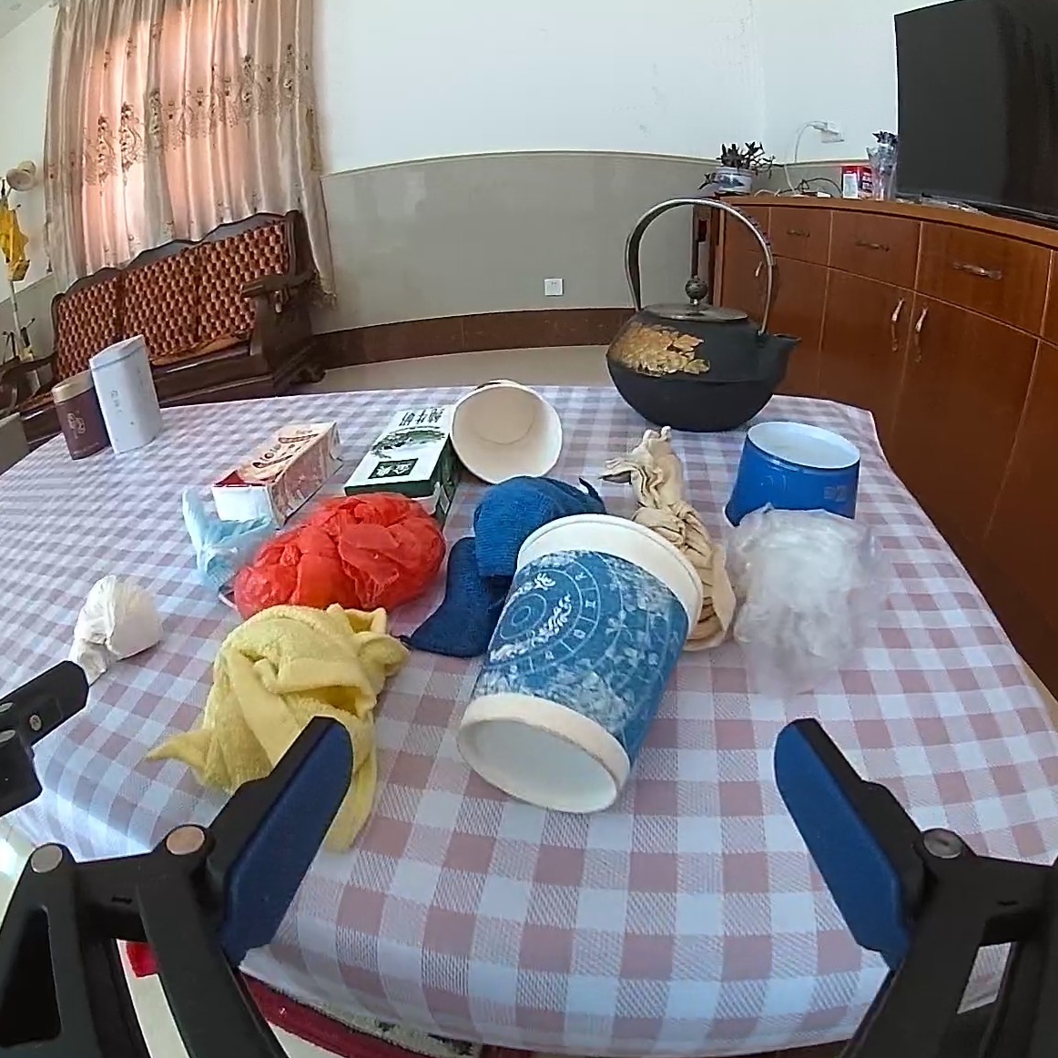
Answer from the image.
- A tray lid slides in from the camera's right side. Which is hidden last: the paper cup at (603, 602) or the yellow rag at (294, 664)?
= the yellow rag
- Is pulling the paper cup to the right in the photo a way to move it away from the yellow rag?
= yes
